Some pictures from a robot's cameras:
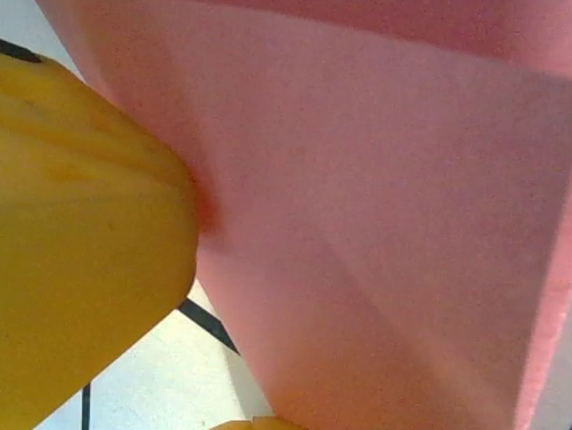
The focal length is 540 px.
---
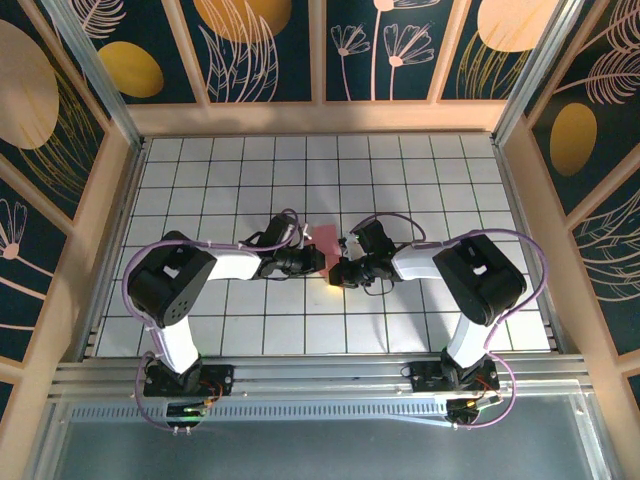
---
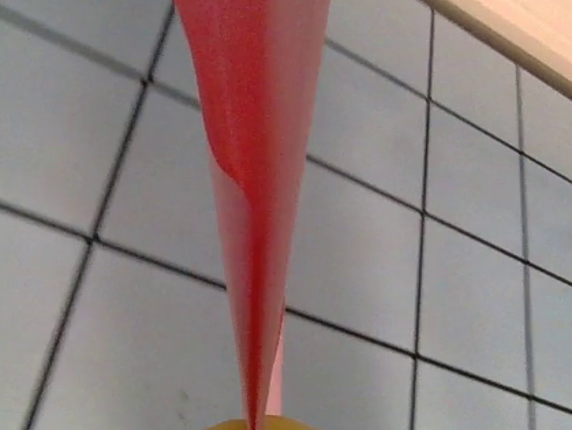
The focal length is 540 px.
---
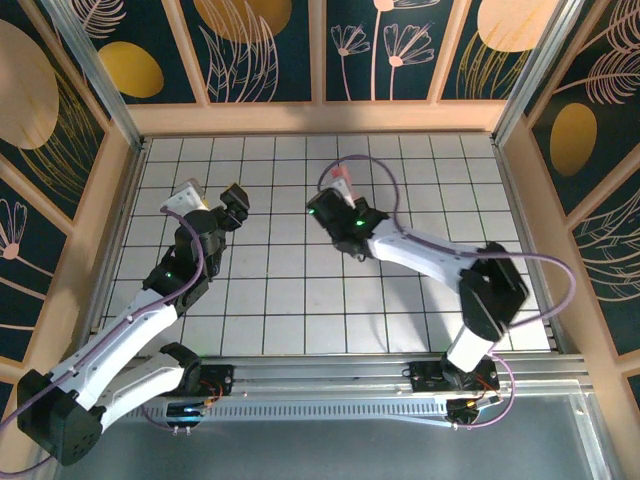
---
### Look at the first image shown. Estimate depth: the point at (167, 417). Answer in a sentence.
I'd estimate 0.113m.

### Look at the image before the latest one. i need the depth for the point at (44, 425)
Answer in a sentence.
I'd say 0.209m.

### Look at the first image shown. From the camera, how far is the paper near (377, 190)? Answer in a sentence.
That's 0.067m.

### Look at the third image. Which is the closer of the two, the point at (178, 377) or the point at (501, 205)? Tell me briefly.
The point at (178, 377), I think.

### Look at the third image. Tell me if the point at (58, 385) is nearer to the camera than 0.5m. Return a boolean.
true

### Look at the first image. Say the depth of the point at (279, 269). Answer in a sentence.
Its depth is about 0.080m.

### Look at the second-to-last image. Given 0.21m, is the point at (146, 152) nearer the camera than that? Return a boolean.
false

